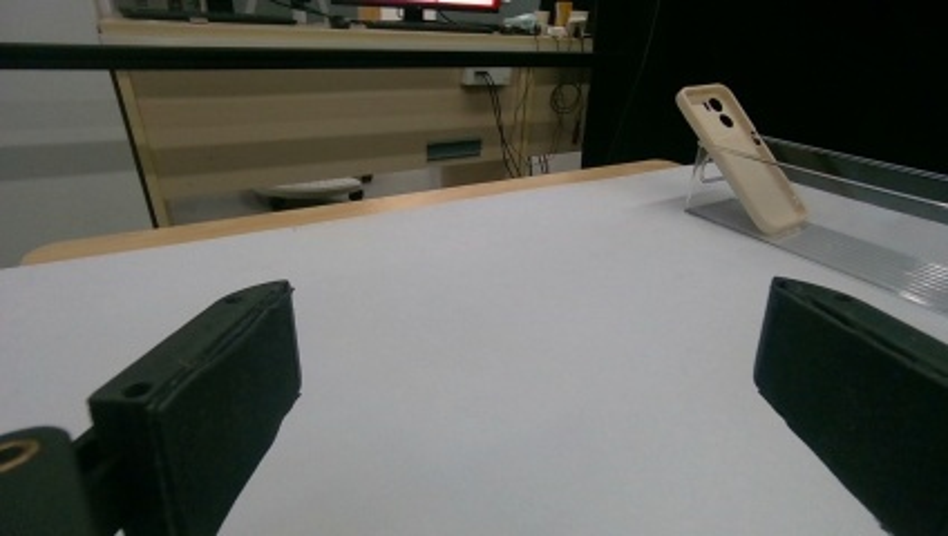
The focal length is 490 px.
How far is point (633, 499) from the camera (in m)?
0.195
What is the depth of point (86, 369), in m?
0.246
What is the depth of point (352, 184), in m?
2.116
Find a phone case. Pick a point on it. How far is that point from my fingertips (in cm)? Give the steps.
Where the fingertips would meet: at (516, 300), depth: about 11.4 cm
Phone case: at (712, 110), depth: about 51.6 cm
Forward = object depth - fingertip depth = 51.6 - 11.4 = 40.2 cm
Right of the fingertips: about 24.4 cm
Down from the fingertips: about -17.6 cm
Straight-line distance = sqrt(forward^2 + right^2 + down^2) = sqrt(40.2^2 + 24.4^2 + (-17.6)^2) = 50.2 cm
